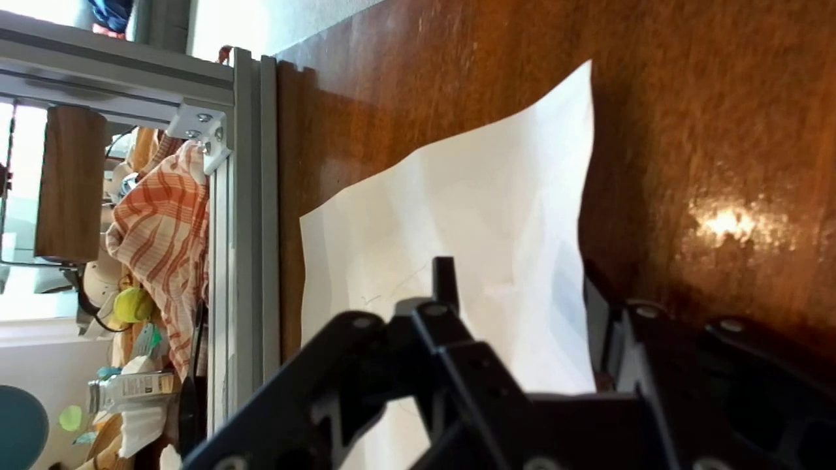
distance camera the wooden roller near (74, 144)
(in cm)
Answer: The estimated depth of the wooden roller near (74, 144) from the camera is 36.2 cm.
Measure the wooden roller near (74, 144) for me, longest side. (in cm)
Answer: Based on the photo, the length of the wooden roller near (74, 144) is estimated at 11.8 cm.
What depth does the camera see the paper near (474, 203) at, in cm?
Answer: Looking through the camera, the paper near (474, 203) is about 22.8 cm away.
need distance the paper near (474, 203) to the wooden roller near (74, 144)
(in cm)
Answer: Going straight from the paper near (474, 203) to the wooden roller near (74, 144) covers 32.1 cm.
